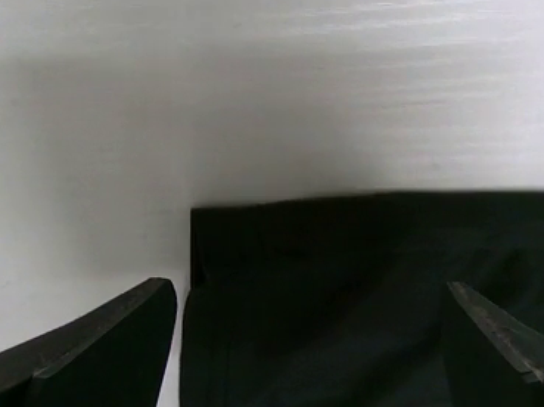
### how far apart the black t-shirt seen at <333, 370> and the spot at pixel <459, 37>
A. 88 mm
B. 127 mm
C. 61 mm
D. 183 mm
B.

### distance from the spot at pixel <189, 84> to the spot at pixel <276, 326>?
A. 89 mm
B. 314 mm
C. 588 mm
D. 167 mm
A.

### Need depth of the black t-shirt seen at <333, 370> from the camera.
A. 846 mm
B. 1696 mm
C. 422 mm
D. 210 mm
D.

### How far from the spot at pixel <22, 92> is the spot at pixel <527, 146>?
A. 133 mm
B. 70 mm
A.

